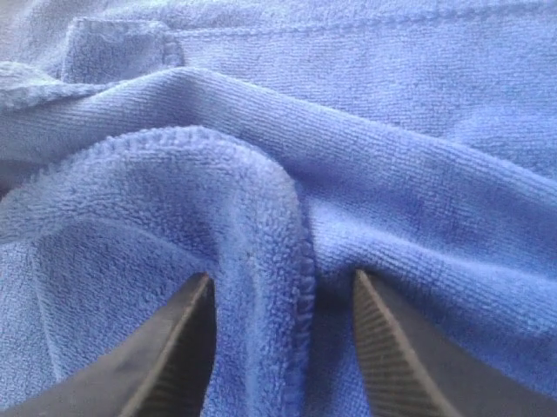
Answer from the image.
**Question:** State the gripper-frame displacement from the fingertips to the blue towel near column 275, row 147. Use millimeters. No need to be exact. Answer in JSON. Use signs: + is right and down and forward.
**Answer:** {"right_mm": -2, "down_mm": -40, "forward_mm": 20}

